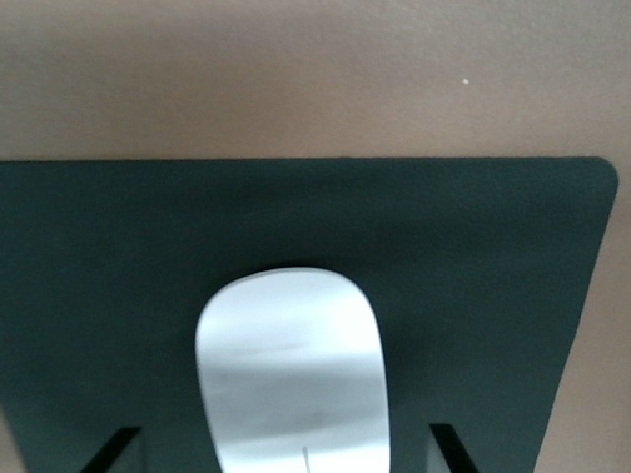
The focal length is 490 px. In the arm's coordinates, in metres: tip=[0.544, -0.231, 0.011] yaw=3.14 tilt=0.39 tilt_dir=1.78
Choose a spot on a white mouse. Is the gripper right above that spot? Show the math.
White mouse: at (292, 384)
Going straight down, the gripper lands at: (288, 435)
Offset right in the image ≈ 0.002 m
Offset up in the image ≈ 0.023 m
Image right, in the arm's axes = (cos(yaw), sin(yaw)) = (cos(3.14), sin(3.14)) = (-1.000, 0.002)
Image up, in the arm's axes = (-sin(yaw), cos(yaw)) = (-0.002, -1.000)
Move = offset right · image right + offset up · image up = 0.002 · (-1.000, 0.002) + 0.023 · (-0.002, -1.000) = (-0.002, -0.023) m
New position = tip + move = (0.544, -0.231) + (-0.002, -0.023) = (0.542, -0.254) m
Distance to move = √((-0.002)² + (-0.023)²) = 0.023 m
Lined up (within 0.02 m)? 0.023 ≥ 0.02, so no
